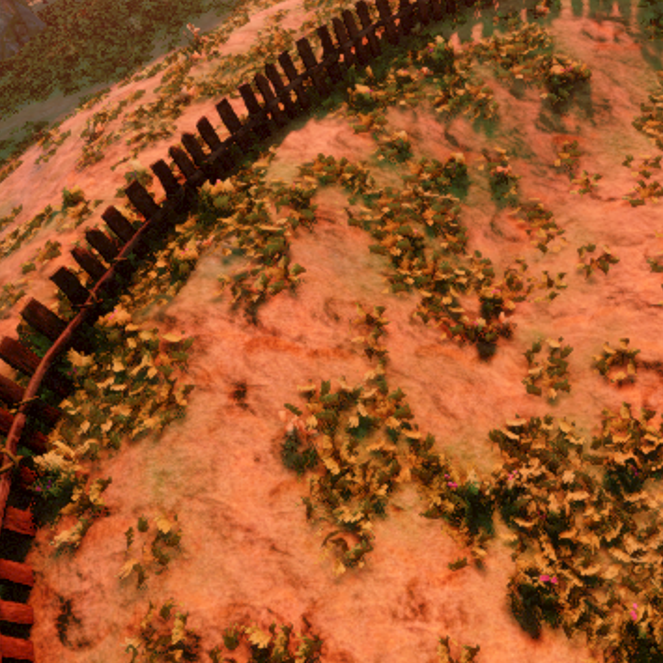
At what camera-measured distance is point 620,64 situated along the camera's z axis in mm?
12605

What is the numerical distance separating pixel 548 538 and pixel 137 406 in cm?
571

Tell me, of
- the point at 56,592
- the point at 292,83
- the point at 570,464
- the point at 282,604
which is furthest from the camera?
the point at 292,83

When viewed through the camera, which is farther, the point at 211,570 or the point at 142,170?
the point at 142,170

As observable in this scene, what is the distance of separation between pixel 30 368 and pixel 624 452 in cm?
815

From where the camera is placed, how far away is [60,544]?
781 cm

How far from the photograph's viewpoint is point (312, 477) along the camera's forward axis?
7924 mm

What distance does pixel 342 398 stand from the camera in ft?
28.9

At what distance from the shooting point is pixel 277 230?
10217 mm

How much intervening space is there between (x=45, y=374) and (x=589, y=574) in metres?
7.54

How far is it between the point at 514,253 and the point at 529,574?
5.94 metres

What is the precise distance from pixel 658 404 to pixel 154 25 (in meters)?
24.7

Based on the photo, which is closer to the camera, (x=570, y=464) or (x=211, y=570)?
(x=211, y=570)

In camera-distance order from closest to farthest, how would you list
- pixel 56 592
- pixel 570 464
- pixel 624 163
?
pixel 56 592, pixel 570 464, pixel 624 163

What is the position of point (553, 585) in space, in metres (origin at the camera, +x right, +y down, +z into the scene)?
(2.83, 3.17, 7.52)

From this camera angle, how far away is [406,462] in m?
8.45

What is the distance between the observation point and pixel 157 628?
22.7 ft

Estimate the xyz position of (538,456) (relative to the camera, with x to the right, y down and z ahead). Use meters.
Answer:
(3.10, 1.83, 8.68)

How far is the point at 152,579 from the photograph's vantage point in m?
7.26

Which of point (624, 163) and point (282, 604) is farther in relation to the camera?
point (624, 163)

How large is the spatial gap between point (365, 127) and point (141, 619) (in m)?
9.19

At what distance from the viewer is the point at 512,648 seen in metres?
7.02

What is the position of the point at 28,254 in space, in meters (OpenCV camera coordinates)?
(-5.50, -1.51, 12.08)
